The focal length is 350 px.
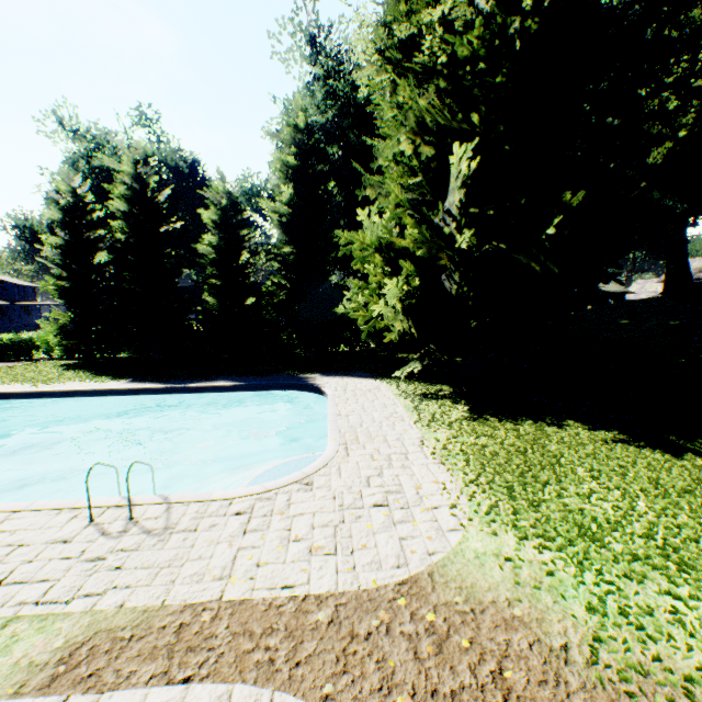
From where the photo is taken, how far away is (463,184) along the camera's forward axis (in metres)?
11.7

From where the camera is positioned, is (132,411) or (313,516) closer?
(313,516)

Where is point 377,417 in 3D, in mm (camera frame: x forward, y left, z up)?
(11516, -882, -2177)

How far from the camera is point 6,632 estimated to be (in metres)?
4.15

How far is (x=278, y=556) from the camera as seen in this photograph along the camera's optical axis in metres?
5.25

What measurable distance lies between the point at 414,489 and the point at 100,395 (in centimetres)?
1575

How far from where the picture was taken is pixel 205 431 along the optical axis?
16.8 m

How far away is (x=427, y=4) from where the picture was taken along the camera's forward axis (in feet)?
46.0

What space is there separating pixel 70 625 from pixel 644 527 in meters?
8.29

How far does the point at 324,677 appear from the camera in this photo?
11.6 feet

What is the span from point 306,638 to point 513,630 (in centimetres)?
237

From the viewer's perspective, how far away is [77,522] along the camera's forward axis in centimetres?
616

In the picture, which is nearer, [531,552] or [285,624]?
[285,624]

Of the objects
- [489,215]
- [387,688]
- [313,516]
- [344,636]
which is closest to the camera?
[387,688]

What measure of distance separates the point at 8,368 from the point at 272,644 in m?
27.7

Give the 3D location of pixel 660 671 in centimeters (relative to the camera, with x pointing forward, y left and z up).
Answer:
(355, -313, -324)

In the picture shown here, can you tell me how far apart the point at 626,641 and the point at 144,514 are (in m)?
7.23

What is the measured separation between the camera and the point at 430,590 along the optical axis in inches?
181

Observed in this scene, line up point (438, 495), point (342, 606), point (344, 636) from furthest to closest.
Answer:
point (438, 495) > point (342, 606) > point (344, 636)

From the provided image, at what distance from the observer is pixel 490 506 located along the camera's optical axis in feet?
20.8

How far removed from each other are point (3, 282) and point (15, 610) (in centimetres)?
8120

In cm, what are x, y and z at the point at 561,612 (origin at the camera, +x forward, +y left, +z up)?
(424, -254, -316)

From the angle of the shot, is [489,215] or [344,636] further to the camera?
[489,215]
